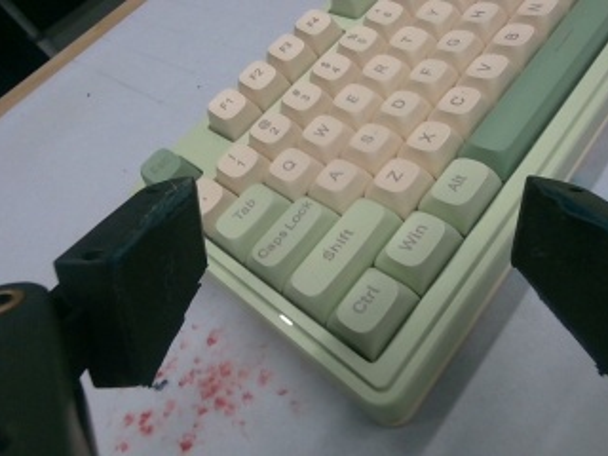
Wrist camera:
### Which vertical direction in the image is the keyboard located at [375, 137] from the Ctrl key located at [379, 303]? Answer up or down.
Up.

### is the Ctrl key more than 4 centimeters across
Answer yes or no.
No.

